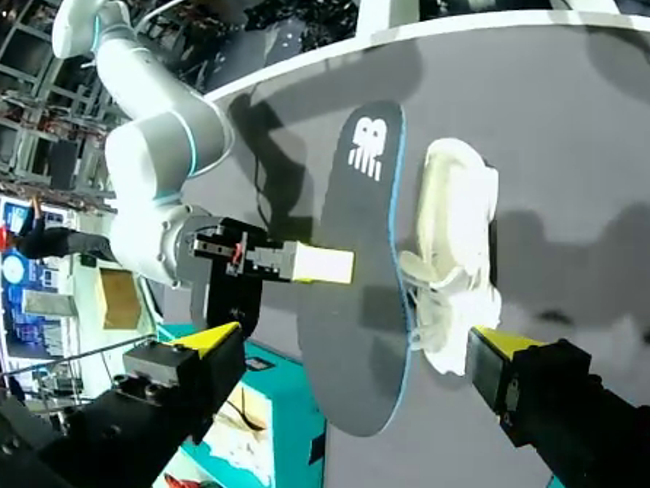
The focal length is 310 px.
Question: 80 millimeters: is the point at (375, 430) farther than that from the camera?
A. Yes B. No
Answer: A

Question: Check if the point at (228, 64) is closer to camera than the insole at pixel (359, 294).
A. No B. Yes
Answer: A

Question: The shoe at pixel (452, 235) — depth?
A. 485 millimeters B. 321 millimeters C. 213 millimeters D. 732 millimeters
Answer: B

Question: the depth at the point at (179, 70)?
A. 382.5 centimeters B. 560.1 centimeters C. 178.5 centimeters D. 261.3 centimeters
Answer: D

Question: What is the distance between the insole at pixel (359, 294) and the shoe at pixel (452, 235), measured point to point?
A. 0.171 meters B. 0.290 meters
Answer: A

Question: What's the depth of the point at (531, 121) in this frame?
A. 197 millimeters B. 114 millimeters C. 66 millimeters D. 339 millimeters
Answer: D

